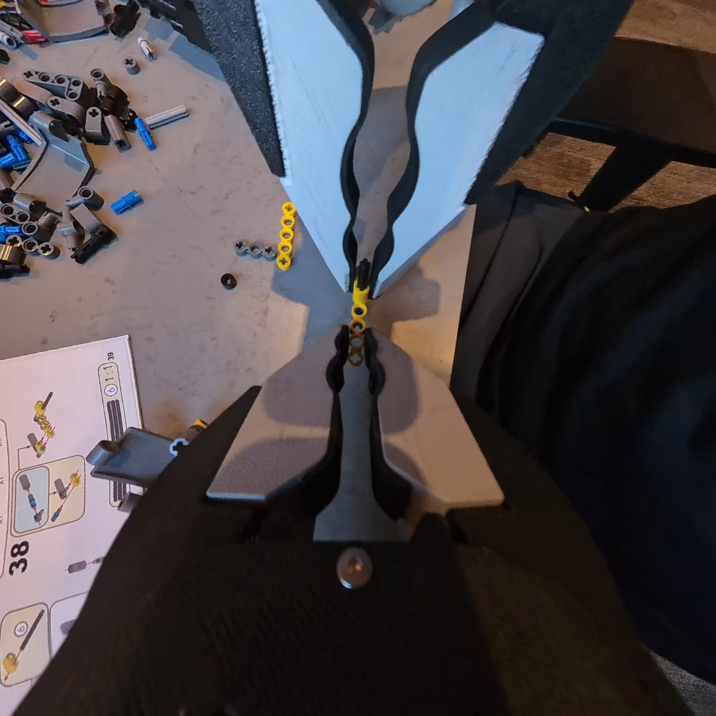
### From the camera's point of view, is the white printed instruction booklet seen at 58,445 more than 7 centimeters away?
yep

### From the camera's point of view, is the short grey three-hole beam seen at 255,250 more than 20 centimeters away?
nope

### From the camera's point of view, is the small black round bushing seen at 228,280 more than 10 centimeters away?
yep

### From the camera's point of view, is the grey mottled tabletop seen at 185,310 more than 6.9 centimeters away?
yep

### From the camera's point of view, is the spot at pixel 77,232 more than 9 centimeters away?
yep

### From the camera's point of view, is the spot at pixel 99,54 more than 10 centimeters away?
yep

